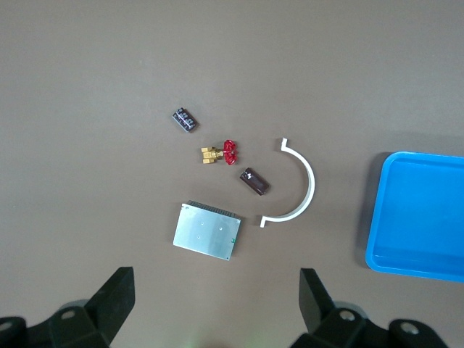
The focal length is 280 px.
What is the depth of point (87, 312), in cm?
10.9
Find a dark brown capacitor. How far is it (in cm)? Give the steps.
Pixel: (250, 177)
Endpoints: (244, 172), (265, 190)
Size in pixels = √((265 − 244)² + (190 − 172)²) = 28 px
Actual size ≈ 6.0 cm
Distance = focal length × actual size ÷ size in pixels = 280 × 6.0 ÷ 28 = 60.0 cm
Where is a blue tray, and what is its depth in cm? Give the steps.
Pixel: (416, 237)
Endpoints: (414, 274), (427, 153)
Size in pixels = √((427 − 414)² + (274 − 153)²) = 122 px
Actual size ≈ 26.0 cm
Distance = focal length × actual size ÷ size in pixels = 280 × 26.0 ÷ 122 = 59.7 cm
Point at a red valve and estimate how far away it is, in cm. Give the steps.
Pixel: (229, 150)
Endpoints: (227, 140), (232, 164)
Size in pixels = √((232 − 227)² + (164 − 140)²) = 25 px
Actual size ≈ 5.0 cm
Distance = focal length × actual size ÷ size in pixels = 280 × 5.0 ÷ 25 = 56.0 cm
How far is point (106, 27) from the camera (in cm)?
59.0
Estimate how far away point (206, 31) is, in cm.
57.8
